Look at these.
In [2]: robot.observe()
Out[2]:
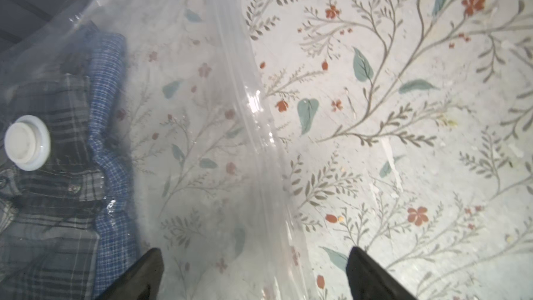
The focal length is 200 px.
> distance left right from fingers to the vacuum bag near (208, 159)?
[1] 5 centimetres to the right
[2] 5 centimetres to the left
[2] 5 centimetres to the left
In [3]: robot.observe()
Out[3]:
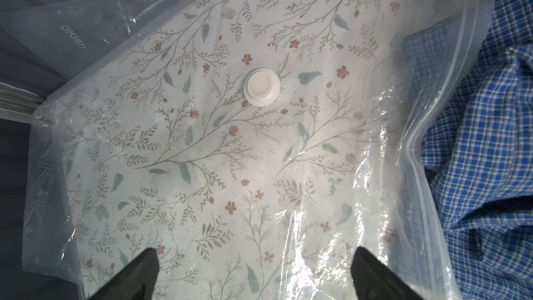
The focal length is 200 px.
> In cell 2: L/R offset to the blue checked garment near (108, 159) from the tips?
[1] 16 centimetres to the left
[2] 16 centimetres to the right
[1] 16 centimetres to the left
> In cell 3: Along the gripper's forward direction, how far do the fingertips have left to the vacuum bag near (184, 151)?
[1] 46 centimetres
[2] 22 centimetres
[2] 22 centimetres
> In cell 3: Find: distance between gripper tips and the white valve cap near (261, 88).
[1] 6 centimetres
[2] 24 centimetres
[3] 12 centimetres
[2] 24 centimetres
